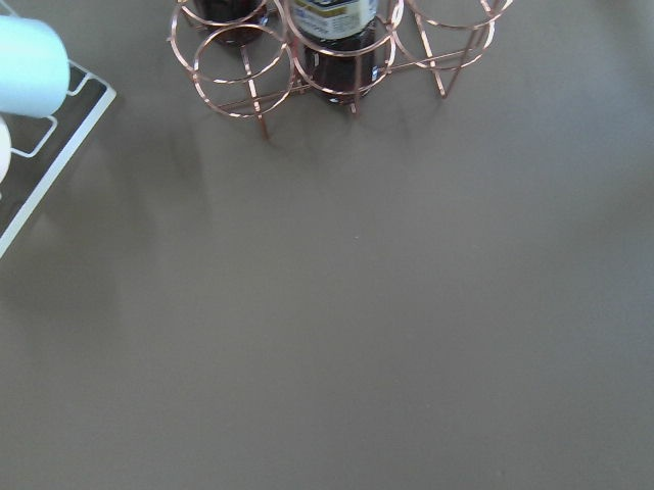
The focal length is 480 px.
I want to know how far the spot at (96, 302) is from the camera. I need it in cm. around 43.0 centimetres
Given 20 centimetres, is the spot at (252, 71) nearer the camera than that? no
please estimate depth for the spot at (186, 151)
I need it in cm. around 45.3 centimetres
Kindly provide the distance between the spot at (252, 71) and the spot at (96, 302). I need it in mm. around 263 millimetres
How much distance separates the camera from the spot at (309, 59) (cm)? around 40.0 centimetres
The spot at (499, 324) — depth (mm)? around 425 millimetres
